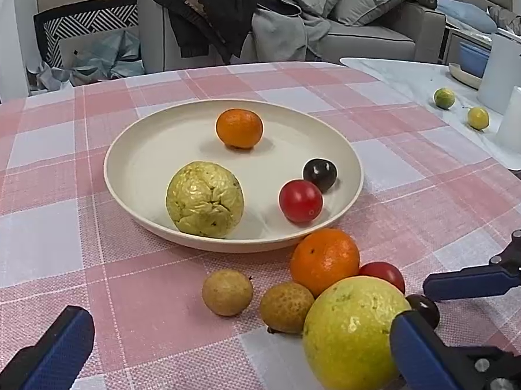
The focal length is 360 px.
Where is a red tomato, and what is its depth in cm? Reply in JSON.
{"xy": [300, 197], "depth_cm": 22.6}
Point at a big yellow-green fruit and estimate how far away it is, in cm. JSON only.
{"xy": [348, 325], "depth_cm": 13.0}
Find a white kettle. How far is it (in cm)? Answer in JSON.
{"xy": [514, 55], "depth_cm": 63.9}
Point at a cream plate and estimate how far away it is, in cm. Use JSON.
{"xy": [146, 156], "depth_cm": 28.8}
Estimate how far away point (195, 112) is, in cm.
33.1
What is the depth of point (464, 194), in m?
0.285
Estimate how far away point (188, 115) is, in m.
0.328
